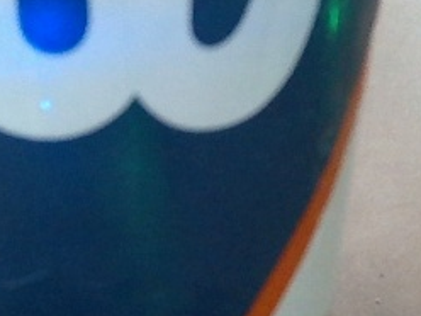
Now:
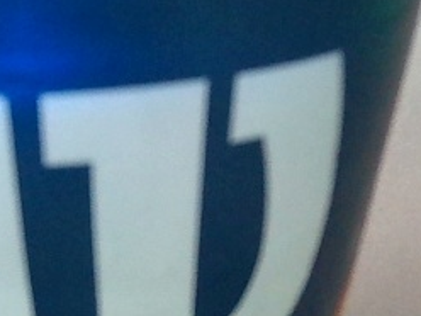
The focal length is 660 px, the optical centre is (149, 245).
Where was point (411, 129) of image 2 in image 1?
out of view
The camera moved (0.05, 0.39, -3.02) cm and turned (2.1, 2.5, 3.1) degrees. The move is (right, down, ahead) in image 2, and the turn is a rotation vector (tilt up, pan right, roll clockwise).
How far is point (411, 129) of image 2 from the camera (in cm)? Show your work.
In image 1: out of view, so can't triangulate
Depth by eye ≈ 42.5 cm
